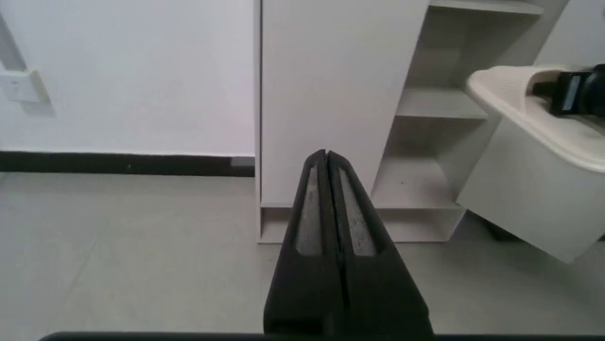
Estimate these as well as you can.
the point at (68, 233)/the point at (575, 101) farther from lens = the point at (68, 233)
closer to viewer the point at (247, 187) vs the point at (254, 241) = the point at (254, 241)
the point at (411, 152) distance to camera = 96.4 centimetres
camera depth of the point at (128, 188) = 94.7 centimetres
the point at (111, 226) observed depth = 84.9 centimetres
